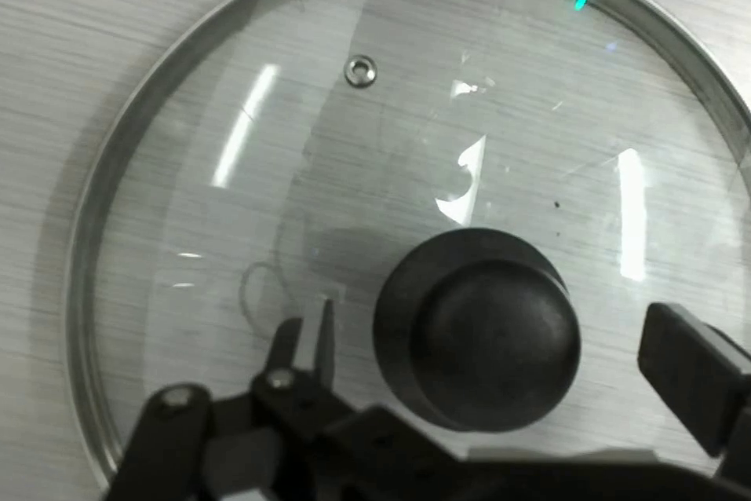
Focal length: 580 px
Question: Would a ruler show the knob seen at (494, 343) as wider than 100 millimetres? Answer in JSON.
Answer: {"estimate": false}

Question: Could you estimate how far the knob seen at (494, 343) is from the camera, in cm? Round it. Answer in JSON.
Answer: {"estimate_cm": 16}

